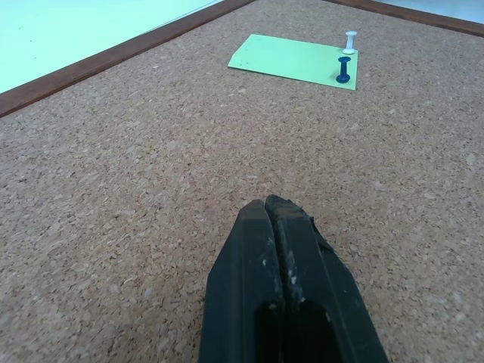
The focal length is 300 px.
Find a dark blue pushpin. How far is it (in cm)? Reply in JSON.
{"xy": [343, 77], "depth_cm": 16.2}
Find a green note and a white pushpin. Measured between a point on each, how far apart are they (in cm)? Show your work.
Green note: at (310, 62), depth: about 17.6 cm
White pushpin: at (349, 51), depth: about 18.5 cm
Difference across the image: about 2.9 cm
Depth difference = 18.5 - 17.6 = 0.9 cm
Total distance = sqrt(difference across the image^2 + depth difference^2) = sqrt(2.9^2 + 0.9^2) = 3.0 cm
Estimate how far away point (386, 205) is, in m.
0.108
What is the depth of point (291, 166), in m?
0.121
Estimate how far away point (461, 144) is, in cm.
13.0
